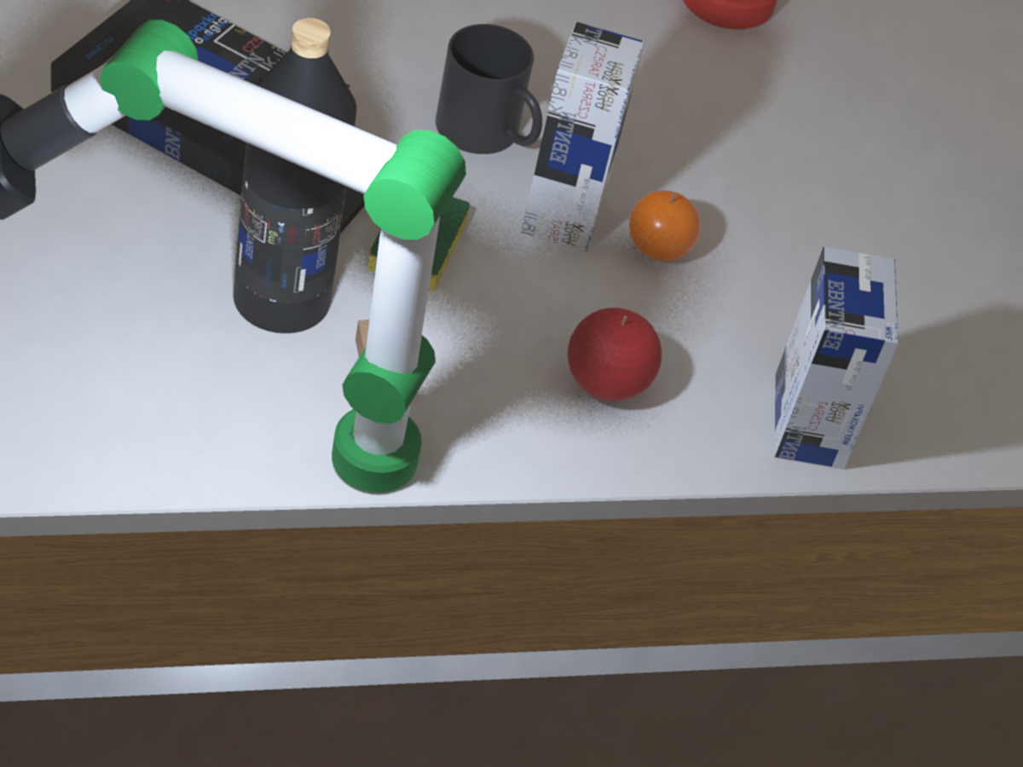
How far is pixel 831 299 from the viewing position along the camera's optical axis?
1803mm

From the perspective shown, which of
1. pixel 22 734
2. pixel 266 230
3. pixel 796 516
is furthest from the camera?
pixel 796 516

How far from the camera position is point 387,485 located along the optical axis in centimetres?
180.0

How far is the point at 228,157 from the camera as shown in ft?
6.54

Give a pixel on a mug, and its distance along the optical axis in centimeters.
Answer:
(492, 100), 205.1 centimeters

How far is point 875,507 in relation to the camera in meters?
1.91

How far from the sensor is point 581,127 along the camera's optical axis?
6.324 ft

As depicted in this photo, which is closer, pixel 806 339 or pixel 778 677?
pixel 778 677

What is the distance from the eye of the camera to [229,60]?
2.08m

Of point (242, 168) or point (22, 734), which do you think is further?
point (242, 168)

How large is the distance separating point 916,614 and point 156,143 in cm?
134.7

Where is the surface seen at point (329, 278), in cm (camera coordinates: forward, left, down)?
(189.1, 16.0, -9.2)

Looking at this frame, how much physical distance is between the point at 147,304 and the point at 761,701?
2.337 ft

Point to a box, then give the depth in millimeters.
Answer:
[581,135], 1935 millimeters

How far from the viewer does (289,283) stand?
1862mm

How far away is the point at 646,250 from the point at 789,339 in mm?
175

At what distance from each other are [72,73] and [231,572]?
0.91 meters

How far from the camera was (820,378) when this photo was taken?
182.3cm

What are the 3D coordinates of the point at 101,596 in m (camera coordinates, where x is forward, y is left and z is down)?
(2.716, 0.518, 0.268)
